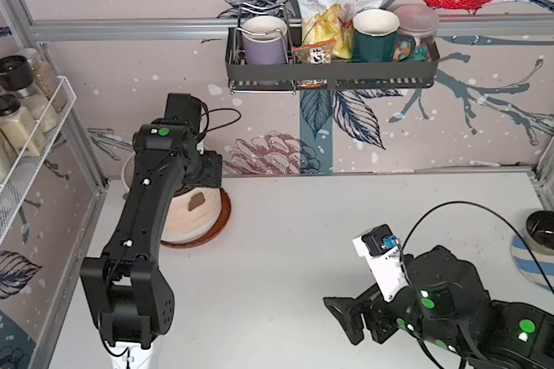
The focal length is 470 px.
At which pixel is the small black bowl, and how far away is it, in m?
(549, 232), 1.078 m
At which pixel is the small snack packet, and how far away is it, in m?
(313, 54), 0.860 m
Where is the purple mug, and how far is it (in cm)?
(264, 37), 81.0 cm
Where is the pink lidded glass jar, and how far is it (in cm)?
(418, 21), 86.2 cm
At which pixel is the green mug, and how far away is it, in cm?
(376, 33), 80.7 cm
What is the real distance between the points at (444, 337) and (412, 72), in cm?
54.6
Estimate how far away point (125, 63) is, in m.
1.043
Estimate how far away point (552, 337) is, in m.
0.500
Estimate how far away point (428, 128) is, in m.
1.218
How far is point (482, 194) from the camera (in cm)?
120.2
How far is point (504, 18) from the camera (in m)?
0.969
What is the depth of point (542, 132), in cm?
122.7
